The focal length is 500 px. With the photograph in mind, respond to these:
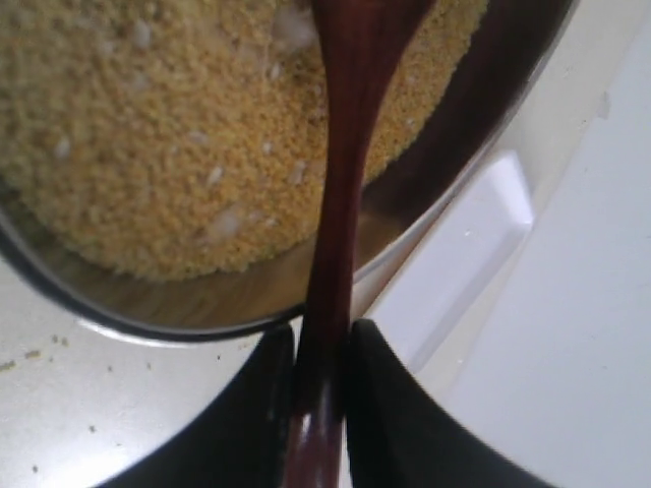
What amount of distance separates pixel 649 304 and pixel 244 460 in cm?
49.5

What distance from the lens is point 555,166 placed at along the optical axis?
440 millimetres

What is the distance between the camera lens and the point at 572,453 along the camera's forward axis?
1.882 feet

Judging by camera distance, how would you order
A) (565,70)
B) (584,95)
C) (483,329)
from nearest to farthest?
(565,70), (584,95), (483,329)

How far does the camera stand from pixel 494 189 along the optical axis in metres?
0.359

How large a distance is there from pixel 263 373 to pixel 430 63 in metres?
0.096

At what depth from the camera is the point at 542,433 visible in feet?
1.960

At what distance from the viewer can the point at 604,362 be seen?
1.659 feet

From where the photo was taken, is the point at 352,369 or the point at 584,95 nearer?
the point at 352,369

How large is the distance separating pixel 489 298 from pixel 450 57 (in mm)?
454

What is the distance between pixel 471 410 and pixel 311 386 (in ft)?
2.143

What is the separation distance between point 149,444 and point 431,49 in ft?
0.681

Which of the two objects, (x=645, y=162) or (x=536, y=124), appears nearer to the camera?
(x=536, y=124)

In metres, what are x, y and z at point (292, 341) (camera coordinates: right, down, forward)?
(-0.006, 0.025, 0.104)

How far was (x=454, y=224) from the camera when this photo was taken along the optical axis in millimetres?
340

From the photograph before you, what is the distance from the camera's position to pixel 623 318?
47.7cm

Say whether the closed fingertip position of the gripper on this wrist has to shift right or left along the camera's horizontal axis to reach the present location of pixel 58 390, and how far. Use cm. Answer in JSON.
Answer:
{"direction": "left", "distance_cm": 8.9}

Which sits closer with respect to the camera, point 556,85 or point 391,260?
point 391,260

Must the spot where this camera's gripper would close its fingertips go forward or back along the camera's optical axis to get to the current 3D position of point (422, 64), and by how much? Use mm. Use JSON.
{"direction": "forward", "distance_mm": 19}

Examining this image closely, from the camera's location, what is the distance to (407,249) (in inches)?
12.10

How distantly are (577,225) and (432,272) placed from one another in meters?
0.200

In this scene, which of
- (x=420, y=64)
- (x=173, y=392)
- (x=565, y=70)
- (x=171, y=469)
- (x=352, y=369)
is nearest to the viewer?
(x=171, y=469)

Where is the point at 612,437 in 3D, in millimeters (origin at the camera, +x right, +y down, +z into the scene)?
(301, 224, 526)

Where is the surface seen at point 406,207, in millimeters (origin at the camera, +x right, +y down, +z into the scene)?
(24, -4, 146)

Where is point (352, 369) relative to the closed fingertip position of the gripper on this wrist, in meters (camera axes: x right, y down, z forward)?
(0.006, -0.003, -0.020)

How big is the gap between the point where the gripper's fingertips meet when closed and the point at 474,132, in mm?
79

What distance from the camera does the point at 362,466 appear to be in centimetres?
9.1
